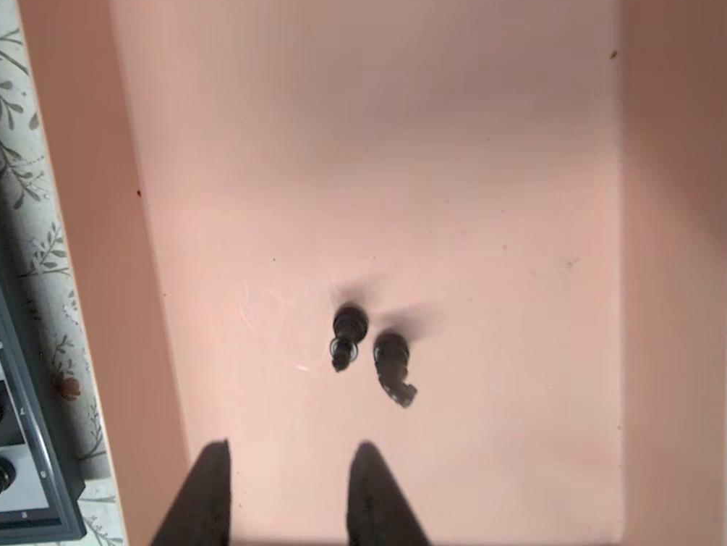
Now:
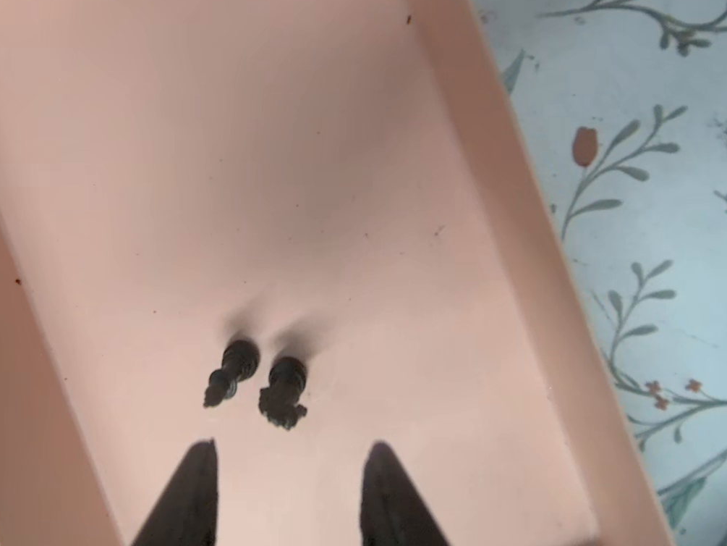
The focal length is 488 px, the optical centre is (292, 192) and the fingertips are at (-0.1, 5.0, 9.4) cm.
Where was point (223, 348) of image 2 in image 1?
[335, 312]
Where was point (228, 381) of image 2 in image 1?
[350, 347]
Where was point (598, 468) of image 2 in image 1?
[644, 493]
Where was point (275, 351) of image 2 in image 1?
[384, 326]
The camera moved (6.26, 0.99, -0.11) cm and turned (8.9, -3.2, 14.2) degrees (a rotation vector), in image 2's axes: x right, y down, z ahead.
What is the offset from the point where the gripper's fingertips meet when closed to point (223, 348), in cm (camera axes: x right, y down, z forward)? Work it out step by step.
Same point in image 1: (335, 312)
Lens distortion: small
With the camera's turn undone = (335, 312) rotated by (-8.9, 3.2, -14.2) degrees = (405, 378)
Parallax in x = 405 − 223 = 182 px
Pixels from centre = 405 − 292 = 113 px
Depth = (focal length × move right − pixels from centre × move ahead) ÷ parallax = (488 × 6.26 − 113 × (-0.11)) ÷ 182 = (3054.88 − (-12.43)) ÷ 182 = 3067.31 ÷ 182 = 16.9 cm
Right of the camera ≈ -2.3 cm
Down from the camera ≈ 5.0 cm
From the fingertips = (right, down, depth) − fingertips = (-2.3, 5.0, 16.9) − (-0.1, 5.0, 9.4) = (-2.2, 0.0, 7.5) cm
If I closed now, would that point be between the fingertips? no
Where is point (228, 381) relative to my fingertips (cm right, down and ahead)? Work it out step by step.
Same point in image 1: (350, 347)
Lens distortion: small
With the camera's turn undone = (350, 347) rotated by (-8.9, 3.2, -14.2) degrees = (431, 412)
Parallax in x = 431 − 228 = 203 px
Pixels from centre = 431 − 292 = 139 px
Depth = (focal length × move right − pixels from centre × move ahead) ÷ parallax = (488 × 6.26 − 139 × (-0.11)) ÷ 203 = (3054.88 − (-15.29)) ÷ 203 = 3070.17 ÷ 203 = 15.1 cm
Right of the camera ≈ -2.0 cm
Down from the camera ≈ 5.5 cm
From the fingertips = (right, down, depth) − fingertips = (-2.0, 5.5, 15.1) − (-0.1, 5.0, 9.4) = (-1.9, 0.5, 5.7) cm
If I closed now, would that point be between the fingertips? no
